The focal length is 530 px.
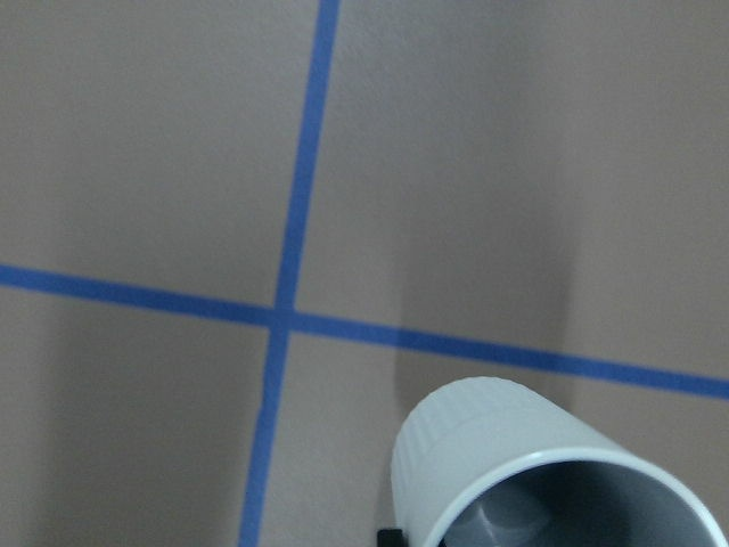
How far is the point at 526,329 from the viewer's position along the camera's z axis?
0.289 m

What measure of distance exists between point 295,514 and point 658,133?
0.289 m

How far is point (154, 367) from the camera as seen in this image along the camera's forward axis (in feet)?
0.919

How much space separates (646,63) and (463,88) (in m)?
0.104

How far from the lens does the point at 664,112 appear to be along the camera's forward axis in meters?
0.291

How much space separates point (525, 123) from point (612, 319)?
0.388 ft

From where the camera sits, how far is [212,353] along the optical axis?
0.281 meters

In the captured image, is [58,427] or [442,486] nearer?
[442,486]

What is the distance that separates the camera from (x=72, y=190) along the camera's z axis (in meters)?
0.277

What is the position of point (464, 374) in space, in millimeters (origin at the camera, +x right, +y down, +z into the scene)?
(54, 56, 288)

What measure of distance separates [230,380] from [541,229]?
0.187m

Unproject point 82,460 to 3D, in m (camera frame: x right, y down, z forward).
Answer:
(-0.150, 0.100, 0.279)

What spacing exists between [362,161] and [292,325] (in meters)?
0.096

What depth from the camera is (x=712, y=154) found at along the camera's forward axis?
293 mm

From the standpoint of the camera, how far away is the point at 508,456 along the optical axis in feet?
0.468

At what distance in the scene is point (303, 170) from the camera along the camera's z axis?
28.3 cm

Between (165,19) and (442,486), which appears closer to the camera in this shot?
(442,486)

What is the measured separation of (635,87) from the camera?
0.290m

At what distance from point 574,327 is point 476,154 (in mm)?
110

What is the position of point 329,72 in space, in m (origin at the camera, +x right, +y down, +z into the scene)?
(-0.019, -0.107, 0.283)
